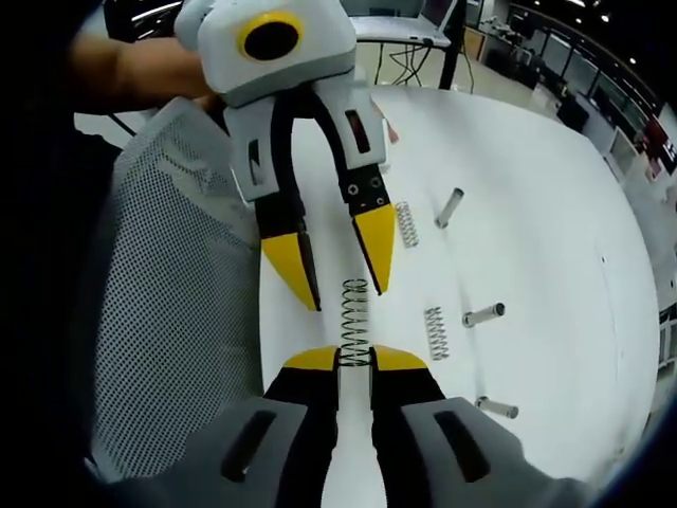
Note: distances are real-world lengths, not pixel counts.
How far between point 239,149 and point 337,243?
0.496 feet

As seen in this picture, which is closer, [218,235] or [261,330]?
[261,330]

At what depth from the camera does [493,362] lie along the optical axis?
17.6 cm

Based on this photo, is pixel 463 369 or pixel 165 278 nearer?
pixel 165 278

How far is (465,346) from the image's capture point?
187 mm

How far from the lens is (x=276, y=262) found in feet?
0.379

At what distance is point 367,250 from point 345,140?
58 mm

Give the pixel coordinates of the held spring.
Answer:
[355, 313]

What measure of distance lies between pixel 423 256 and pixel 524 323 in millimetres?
151

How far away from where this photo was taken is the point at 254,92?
8.9 centimetres

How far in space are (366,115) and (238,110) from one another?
0.073 metres

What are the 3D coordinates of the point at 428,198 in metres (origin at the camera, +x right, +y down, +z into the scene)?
(0.103, -0.067, 0.264)

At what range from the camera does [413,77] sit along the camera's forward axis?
2.330ft

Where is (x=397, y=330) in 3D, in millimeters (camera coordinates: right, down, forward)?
(48, 74, 199)

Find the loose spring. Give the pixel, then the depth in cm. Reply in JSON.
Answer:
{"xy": [405, 224], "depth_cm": 24.4}

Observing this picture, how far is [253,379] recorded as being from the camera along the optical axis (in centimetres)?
21.9

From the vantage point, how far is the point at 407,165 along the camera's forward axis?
28.9 centimetres

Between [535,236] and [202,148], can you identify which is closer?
[202,148]

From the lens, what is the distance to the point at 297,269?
0.116 metres
